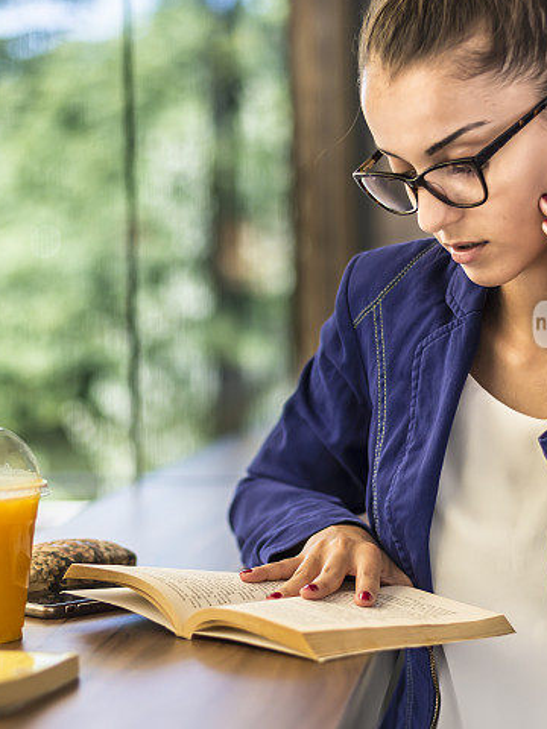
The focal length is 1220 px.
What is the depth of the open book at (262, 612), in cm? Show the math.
Edges: (68, 592), (511, 626)
Real size ≈ 37.5 cm
Size in the image = sqrt((511 - 68)^2 + (626 - 592)^2) = 444 px
Depth = focal length * real size / size in the image = 1220 * 37.5 / 444 = 103.0 cm
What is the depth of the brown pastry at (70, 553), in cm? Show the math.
Edges: (28, 579), (136, 555)
Real size ≈ 10.7 cm
Size in the image = sqrt((136 - 28)^2 + (579 - 555)^2) = 111 px
Depth = focal length * real size / size in the image = 1220 * 10.7 / 111 = 117.6 cm
